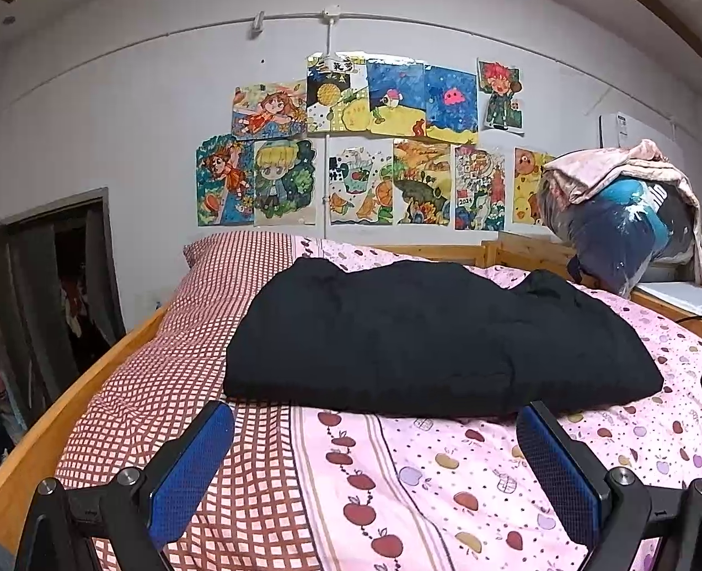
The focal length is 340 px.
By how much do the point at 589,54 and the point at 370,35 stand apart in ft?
4.339

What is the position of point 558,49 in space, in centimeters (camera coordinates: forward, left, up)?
(126.9, -109.0, 133.1)

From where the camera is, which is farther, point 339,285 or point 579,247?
point 579,247

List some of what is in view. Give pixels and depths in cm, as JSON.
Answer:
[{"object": "red-checked fabric", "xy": [157, 401], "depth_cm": 28.2}, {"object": "pink apple-print bedspread", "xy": [437, 502], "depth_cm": 19.5}, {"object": "black garment", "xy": [425, 342], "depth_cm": 30.1}]

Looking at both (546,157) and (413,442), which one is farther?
(546,157)

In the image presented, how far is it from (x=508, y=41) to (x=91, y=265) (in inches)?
90.65

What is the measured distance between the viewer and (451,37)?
123.1 centimetres

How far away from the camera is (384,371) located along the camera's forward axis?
0.283 metres

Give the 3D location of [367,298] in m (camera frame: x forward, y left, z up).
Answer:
(0.360, -0.017, -0.014)

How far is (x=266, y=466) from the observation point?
8.15 inches

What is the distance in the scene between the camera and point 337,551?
150 mm

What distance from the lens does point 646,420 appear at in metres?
0.263

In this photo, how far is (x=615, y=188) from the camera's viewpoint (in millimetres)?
677

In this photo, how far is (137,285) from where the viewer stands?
4.430 ft

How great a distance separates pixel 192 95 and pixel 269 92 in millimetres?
347

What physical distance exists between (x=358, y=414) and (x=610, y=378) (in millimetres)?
288

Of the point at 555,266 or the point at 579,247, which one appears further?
the point at 555,266

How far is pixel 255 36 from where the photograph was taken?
45.29 inches
